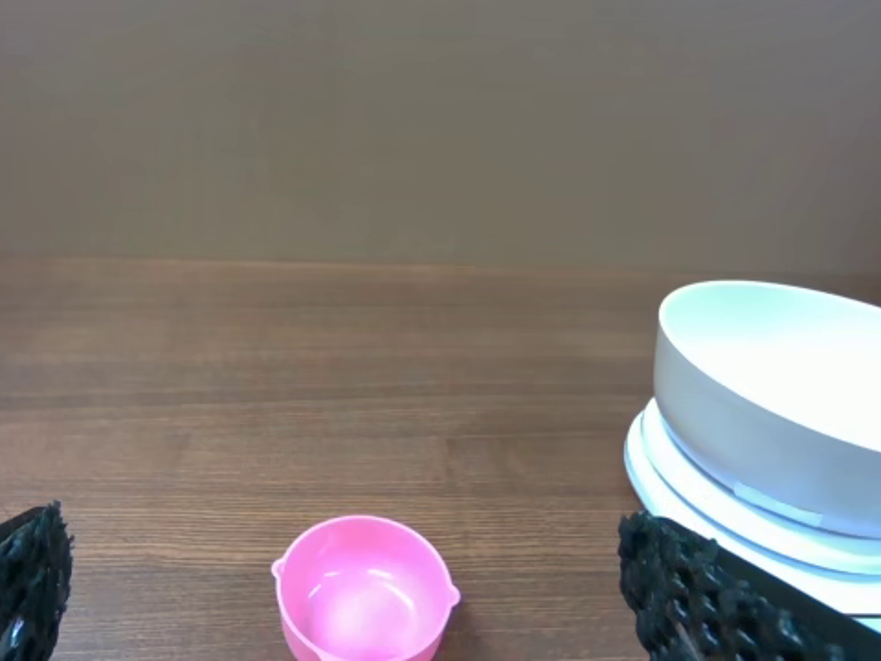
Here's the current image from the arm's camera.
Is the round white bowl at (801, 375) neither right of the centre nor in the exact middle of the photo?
No.
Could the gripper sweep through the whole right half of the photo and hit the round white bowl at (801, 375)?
Yes.
